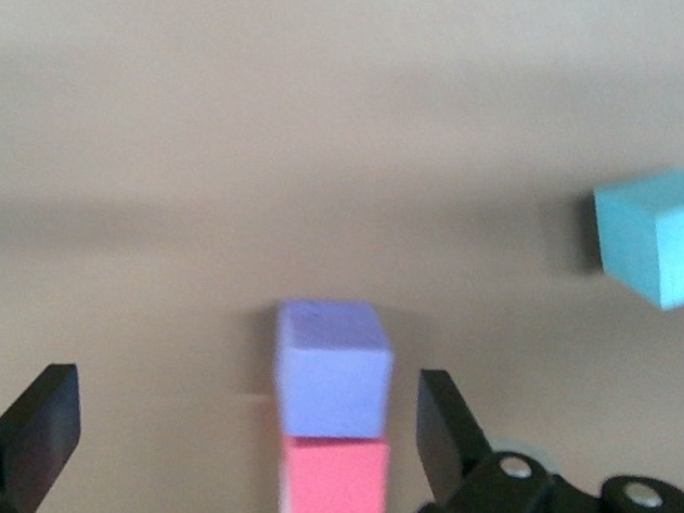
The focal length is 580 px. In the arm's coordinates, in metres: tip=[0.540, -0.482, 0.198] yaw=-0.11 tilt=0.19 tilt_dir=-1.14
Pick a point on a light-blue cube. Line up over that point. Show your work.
Light-blue cube: pixel (672, 226)
Going straight down, the gripper lands at: (237, 199)
Offset right in the picture ≈ 0.254 m
Offset up in the picture ≈ -0.011 m
Picture right, in the arm's axes = (cos(yaw), sin(yaw)) = (cos(-0.11), sin(-0.11)) = (0.994, -0.110)
Picture up, in the arm's axes = (-sin(yaw), cos(yaw)) = (0.110, 0.994)
Move = offset right × picture right + offset up × picture up = 0.254 × (0.994, -0.110) + (-0.011) × (0.110, 0.994) = (0.251, -0.039) m
Goal = tip + move = (0.540, -0.482) + (0.251, -0.039) = (0.791, -0.521) m
Length of the move = √(0.251² + (-0.039)²) = 0.254 m
Lined up before moving (within 0.02 m)? 0.254 ≥ 0.02, so no
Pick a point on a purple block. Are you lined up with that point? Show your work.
Purple block: pixel (332, 356)
Going straight down, the gripper lands at: (237, 199)
Offset right in the picture ≈ 0.050 m
Offset up in the picture ≈ -0.078 m
Picture right, in the arm's axes = (cos(yaw), sin(yaw)) = (cos(-0.11), sin(-0.11)) = (0.994, -0.110)
Picture up, in the arm's axes = (-sin(yaw), cos(yaw)) = (0.110, 0.994)
Move = offset right × picture right + offset up × picture up = 0.050 × (0.994, -0.110) + (-0.078) × (0.110, 0.994) = (0.041, -0.083) m
Goal = tip + move = (0.540, -0.482) + (0.041, -0.083) = (0.581, -0.565) m
Length of the move = √(0.041² + (-0.083)²) = 0.093 m
Lined up (within 0.02 m)? 0.093 ≥ 0.02, so no
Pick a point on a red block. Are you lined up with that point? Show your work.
Red block: pixel (335, 475)
Going straight down, the gripper lands at: (237, 199)
Offset right in the picture ≈ 0.053 m
Offset up in the picture ≈ -0.162 m
Picture right, in the arm's axes = (cos(yaw), sin(yaw)) = (cos(-0.11), sin(-0.11)) = (0.994, -0.110)
Picture up, in the arm's axes = (-sin(yaw), cos(yaw)) = (0.110, 0.994)
Move = offset right × picture right + offset up × picture up = 0.053 × (0.994, -0.110) + (-0.162) × (0.110, 0.994) = (0.035, -0.167) m
Goal = tip + move = (0.540, -0.482) + (0.035, -0.167) = (0.575, -0.649) m
Length of the move = √(0.035² + (-0.167)²) = 0.171 m
Lined up (within 0.02 m)? 0.171 ≥ 0.02, so no
